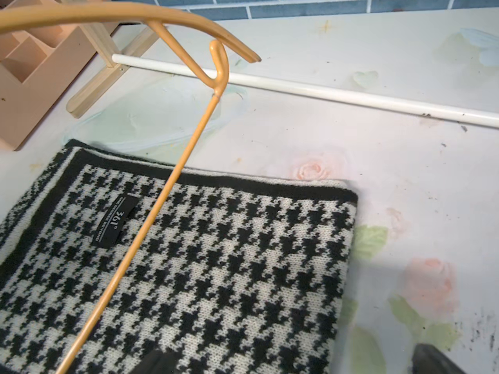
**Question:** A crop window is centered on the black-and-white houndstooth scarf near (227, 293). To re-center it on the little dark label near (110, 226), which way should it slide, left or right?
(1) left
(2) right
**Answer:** 1

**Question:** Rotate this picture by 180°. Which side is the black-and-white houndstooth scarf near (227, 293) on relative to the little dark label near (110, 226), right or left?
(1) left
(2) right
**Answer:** 1

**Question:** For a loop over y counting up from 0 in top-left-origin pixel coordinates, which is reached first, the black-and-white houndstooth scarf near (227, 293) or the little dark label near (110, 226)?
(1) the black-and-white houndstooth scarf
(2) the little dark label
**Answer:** 2

